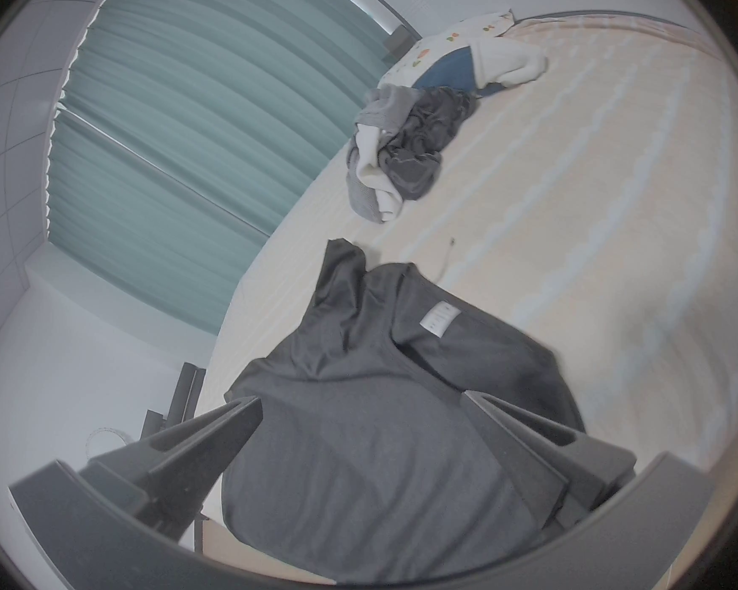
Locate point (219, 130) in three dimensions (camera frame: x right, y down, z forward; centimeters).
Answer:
(-97.1, -108.0, 102.4)

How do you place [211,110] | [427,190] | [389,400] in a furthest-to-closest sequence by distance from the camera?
[211,110] > [427,190] > [389,400]

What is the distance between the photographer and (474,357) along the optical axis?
155mm

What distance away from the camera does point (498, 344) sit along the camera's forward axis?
0.481 feet

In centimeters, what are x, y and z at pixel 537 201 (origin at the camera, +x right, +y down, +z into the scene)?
(16.1, -8.7, 16.9)

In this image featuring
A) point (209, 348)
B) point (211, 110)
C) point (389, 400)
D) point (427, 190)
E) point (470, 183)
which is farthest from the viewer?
point (209, 348)

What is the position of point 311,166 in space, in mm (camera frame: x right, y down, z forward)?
(-390, -891, 1350)

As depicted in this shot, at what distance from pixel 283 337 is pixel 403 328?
0.315 meters

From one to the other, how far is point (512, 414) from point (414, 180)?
0.310m

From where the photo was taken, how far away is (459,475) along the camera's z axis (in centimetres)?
11.9

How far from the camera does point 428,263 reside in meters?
0.241

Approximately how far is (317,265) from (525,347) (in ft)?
1.402

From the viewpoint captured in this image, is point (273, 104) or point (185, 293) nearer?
point (273, 104)

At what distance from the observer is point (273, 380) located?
1.212 ft

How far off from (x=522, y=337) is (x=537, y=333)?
0.012 metres

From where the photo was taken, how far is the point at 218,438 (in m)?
0.057

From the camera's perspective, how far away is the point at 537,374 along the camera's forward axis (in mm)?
117

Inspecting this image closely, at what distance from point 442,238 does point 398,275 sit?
66 millimetres

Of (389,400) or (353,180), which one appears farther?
(353,180)

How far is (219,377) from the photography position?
0.733 metres

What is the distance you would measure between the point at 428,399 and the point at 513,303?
102 millimetres

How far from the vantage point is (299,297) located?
47.7cm

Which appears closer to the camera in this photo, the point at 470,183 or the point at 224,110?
the point at 470,183
